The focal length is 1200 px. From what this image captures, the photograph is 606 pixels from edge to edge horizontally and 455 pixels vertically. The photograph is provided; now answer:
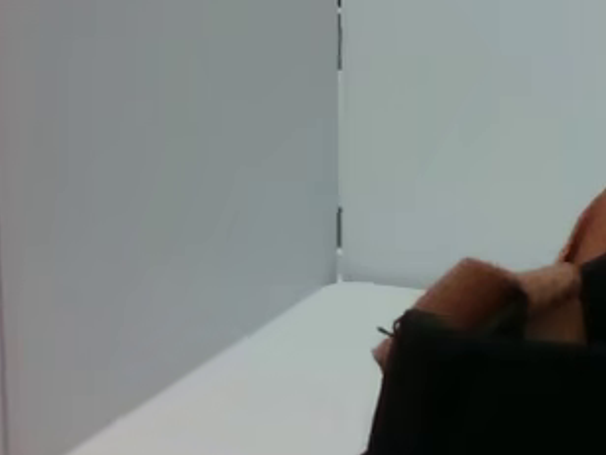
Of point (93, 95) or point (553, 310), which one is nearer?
point (553, 310)

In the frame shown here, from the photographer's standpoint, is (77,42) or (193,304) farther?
(193,304)

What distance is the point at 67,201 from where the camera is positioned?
614 millimetres

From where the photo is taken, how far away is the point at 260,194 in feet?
2.672

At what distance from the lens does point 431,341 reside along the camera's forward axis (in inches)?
8.39

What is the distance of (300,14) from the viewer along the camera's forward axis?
0.846 metres

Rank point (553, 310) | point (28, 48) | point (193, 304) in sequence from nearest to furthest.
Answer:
1. point (553, 310)
2. point (28, 48)
3. point (193, 304)

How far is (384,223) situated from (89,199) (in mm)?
353

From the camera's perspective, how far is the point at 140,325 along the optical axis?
2.272ft

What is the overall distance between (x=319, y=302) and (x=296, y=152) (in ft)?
0.379

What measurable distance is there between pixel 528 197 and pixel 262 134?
21.3 cm

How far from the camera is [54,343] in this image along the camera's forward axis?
0.618 meters

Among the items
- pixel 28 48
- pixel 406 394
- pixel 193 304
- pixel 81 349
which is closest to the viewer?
pixel 406 394

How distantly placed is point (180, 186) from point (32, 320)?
0.486 feet

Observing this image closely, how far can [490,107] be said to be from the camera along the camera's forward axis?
88.0 cm

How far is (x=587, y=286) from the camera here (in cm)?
25.8

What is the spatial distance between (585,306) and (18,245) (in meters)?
0.379

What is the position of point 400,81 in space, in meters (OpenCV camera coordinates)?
(0.074, -0.111, 0.904)

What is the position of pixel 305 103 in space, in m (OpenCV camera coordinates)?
(0.002, -0.090, 0.867)

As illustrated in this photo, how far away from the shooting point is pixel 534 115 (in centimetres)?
86.9

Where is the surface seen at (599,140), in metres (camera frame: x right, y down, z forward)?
(0.214, -0.062, 0.854)

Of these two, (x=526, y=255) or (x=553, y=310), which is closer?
(x=553, y=310)

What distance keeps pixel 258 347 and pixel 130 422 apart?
141 mm
